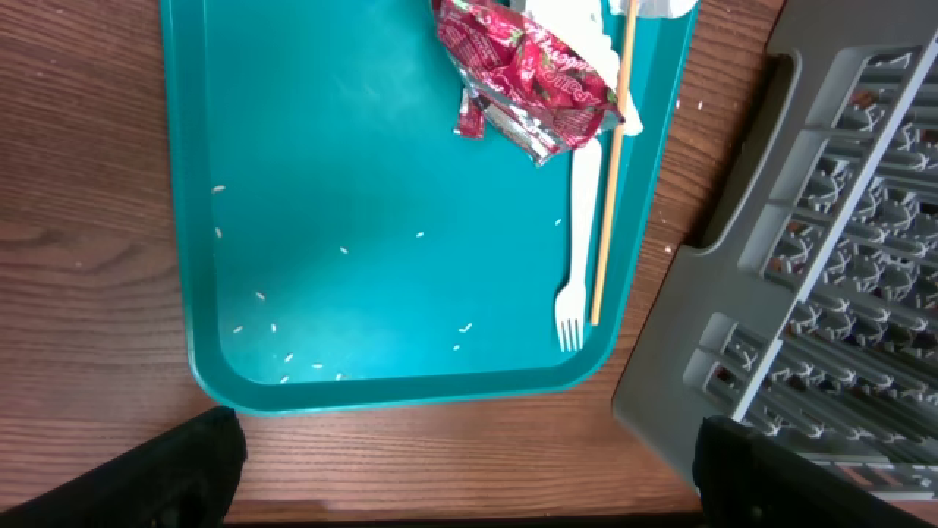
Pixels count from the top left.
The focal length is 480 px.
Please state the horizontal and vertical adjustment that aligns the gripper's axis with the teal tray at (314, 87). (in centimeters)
left 8.6 cm, up 4.5 cm
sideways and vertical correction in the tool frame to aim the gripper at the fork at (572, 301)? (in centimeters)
right 7.7 cm, down 11.2 cm
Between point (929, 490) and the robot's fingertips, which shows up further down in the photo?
point (929, 490)
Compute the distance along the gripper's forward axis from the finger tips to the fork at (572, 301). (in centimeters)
24.3 cm
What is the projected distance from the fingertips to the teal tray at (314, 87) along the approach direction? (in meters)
0.208 m
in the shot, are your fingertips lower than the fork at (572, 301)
yes
